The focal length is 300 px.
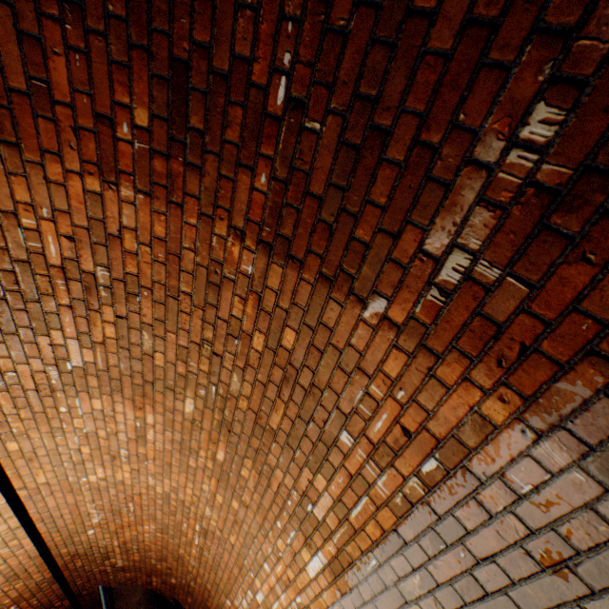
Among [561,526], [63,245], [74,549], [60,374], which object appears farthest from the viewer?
[74,549]

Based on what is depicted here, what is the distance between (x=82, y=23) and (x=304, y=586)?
12.0 ft

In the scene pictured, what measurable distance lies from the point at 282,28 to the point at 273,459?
2.43 meters

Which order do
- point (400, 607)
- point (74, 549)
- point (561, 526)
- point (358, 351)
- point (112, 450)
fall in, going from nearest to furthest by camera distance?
point (561, 526)
point (358, 351)
point (400, 607)
point (112, 450)
point (74, 549)

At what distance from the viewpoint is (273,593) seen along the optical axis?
2869 millimetres

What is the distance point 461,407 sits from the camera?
113 cm

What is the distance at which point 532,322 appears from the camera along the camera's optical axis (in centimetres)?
91

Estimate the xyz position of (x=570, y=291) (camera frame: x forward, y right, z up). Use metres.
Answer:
(0.83, 0.73, 0.04)

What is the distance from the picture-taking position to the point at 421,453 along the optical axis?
1306 mm

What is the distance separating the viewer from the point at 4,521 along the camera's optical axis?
3244 millimetres

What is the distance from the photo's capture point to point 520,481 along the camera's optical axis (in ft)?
3.37

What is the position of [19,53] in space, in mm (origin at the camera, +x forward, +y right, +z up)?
(1335, -1249, 1099)

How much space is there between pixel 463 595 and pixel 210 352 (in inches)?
71.3

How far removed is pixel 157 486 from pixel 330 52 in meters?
4.26

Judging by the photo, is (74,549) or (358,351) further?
(74,549)

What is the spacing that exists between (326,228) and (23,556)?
18.2ft

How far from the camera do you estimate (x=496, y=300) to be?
971 millimetres

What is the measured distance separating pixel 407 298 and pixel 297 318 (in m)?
0.64

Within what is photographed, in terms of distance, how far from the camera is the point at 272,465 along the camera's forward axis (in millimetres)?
2275

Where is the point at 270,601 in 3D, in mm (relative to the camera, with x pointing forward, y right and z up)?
(2969, -329, -2899)

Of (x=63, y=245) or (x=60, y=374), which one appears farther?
(x=60, y=374)

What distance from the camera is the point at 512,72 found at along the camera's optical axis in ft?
2.69
